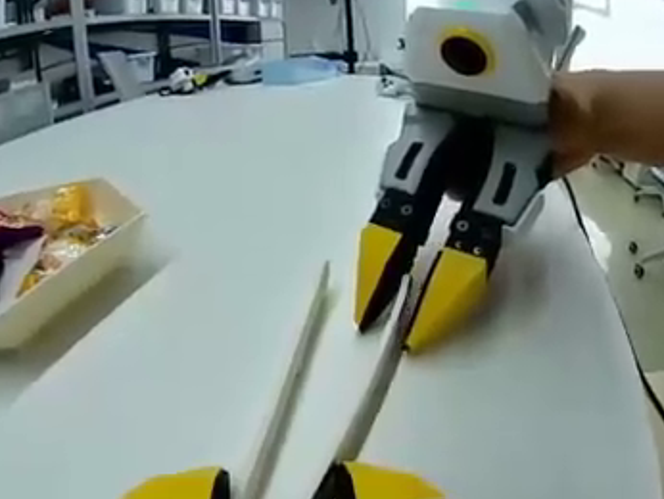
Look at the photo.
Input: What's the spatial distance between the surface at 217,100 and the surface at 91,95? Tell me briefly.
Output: It's about 165.3 centimetres.
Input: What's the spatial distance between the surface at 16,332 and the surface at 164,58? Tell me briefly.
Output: It's about 369.1 centimetres.
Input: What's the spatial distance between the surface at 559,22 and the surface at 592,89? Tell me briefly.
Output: It's about 7.5 centimetres.
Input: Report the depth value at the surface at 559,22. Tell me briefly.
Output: 15.8 centimetres.
